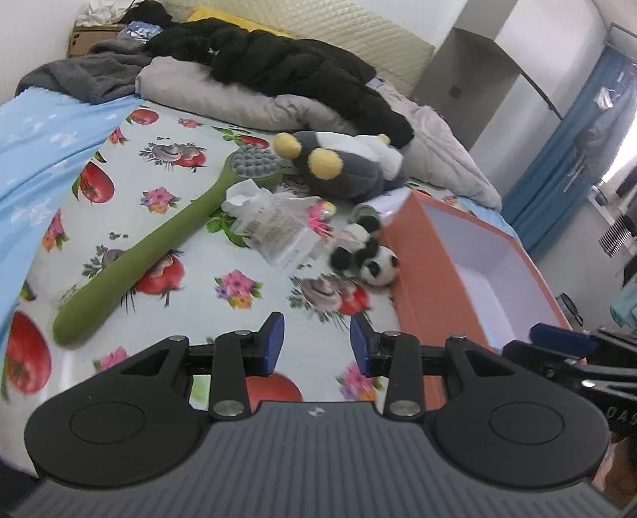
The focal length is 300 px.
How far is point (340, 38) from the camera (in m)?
1.575
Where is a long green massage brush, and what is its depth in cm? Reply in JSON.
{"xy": [87, 310], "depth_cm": 21.1}
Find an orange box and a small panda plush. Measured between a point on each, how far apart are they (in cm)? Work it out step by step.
Orange box: at (441, 267), depth ≈ 35.5 cm
Small panda plush: at (357, 252), depth ≈ 43.4 cm
Difference across the image ≈ 10.0 cm
Depth difference = 43.4 - 35.5 = 7.9 cm
Distance = sqrt(difference across the image^2 + depth difference^2) = sqrt(10.0^2 + 7.9^2) = 12.7 cm
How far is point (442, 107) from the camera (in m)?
2.045
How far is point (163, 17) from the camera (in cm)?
115.1
